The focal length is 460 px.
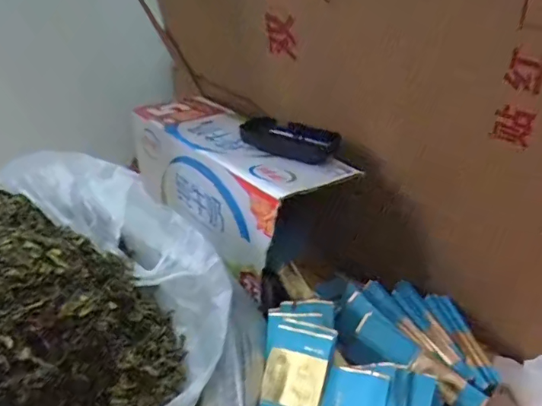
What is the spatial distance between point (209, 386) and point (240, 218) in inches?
7.64

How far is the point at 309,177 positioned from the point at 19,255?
27.4 centimetres

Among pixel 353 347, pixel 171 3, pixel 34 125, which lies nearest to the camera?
pixel 353 347

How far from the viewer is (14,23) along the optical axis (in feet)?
2.780

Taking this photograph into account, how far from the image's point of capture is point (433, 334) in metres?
0.494

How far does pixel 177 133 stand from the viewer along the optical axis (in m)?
0.586

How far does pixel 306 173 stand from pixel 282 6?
188 millimetres

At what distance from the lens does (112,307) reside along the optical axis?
0.354 m

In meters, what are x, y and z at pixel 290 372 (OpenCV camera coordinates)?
(0.018, 0.155, 0.422)

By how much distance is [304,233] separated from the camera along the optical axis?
1.731 feet

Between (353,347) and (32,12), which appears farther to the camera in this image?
(32,12)

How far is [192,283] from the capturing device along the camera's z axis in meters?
0.391

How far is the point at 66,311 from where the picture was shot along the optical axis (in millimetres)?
320

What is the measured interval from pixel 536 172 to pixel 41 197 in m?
0.423

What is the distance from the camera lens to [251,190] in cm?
46.0

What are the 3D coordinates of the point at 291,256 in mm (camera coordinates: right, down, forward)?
(24, 63, 548)

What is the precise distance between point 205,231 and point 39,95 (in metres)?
0.549

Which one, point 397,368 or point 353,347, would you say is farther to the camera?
point 353,347

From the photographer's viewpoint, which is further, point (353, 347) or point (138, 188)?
point (353, 347)

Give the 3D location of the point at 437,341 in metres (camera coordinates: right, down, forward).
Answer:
(0.174, 0.145, 0.484)

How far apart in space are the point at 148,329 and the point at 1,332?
0.113 meters

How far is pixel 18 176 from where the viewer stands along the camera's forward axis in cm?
40.5

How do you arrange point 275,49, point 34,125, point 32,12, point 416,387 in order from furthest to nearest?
1. point 34,125
2. point 32,12
3. point 275,49
4. point 416,387
